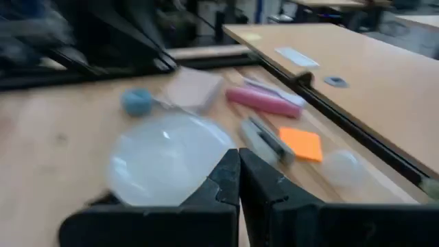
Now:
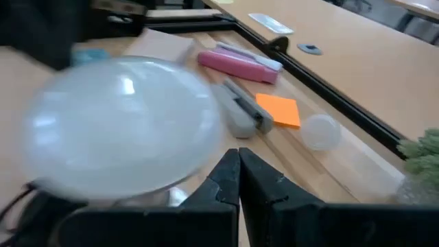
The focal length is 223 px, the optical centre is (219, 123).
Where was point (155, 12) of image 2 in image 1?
[188, 51]
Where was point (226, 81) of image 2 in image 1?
[251, 117]
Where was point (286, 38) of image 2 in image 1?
[310, 74]
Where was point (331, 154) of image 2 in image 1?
[353, 189]
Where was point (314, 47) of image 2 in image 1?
[340, 80]
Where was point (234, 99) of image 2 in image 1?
[258, 133]
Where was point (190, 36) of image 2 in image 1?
[219, 72]
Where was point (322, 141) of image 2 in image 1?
[343, 176]
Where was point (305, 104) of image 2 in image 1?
[328, 138]
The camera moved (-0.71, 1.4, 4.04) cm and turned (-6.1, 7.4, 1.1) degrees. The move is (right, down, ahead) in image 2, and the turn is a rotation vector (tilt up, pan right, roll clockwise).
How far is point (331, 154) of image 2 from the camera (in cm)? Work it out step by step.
In image 1: (353, 189)
Lens distortion: small
Without the rotation = (353, 189) rotated by (6.1, -7.4, -1.1) degrees = (315, 158)
Parallax in x = 315 - 331 = -16 px
Pixels from centre = 315 - 219 = 96 px
Depth = (focal length * move right - pixels from centre * move ahead) / parallax = (223 * (-0.71) - 96 * 4.04) / (-16) = (-158.33 - 387.84) / (-16) = -546.17 / (-16) = 34.1 cm
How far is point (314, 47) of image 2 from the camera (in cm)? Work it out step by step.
In image 1: (340, 80)
Lens distortion: small
Without the rotation = (340, 80) rotated by (6.1, -7.4, -1.1) degrees = (307, 56)
Parallax in y = 56 - 47 = 9 px, too small to triangulate
Depth ≈ 66.0 cm
